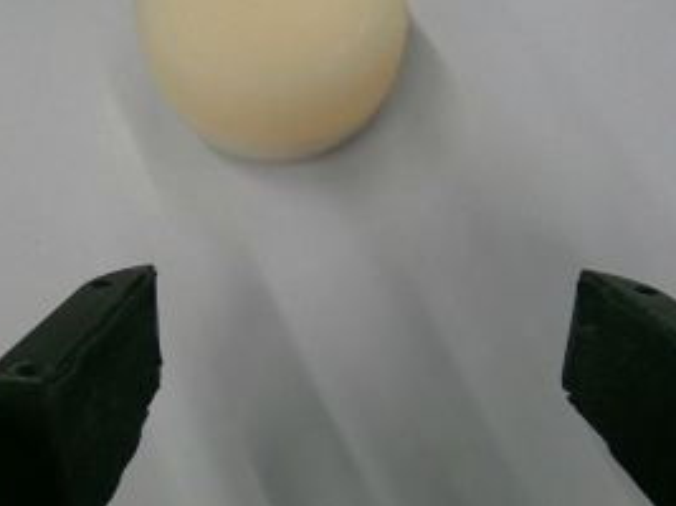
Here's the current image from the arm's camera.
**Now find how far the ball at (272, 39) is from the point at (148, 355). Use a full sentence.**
In the real scene, the point at (148, 355) and the ball at (272, 39) are separated by 2.8 inches, point to point.

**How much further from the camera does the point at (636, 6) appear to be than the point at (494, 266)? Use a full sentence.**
The distance from the camera to the point at (636, 6) minus the distance to the point at (494, 266) comes out to 0.8 inches.

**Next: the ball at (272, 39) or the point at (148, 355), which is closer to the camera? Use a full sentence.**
In the comparison between the ball at (272, 39) and the point at (148, 355), the closer to the camera is the point at (148, 355).

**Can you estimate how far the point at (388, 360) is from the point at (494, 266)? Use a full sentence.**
The Euclidean distance from the point at (494, 266) to the point at (388, 360) measures 1.4 inches.

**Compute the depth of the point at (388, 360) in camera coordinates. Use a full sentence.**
The camera's distance to the point at (388, 360) comes out to 5.3 inches.

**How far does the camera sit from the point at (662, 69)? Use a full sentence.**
From the look of it, the point at (662, 69) is 6.1 inches from the camera.

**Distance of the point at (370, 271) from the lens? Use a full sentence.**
From the lens, the point at (370, 271) is about 5.5 inches away.

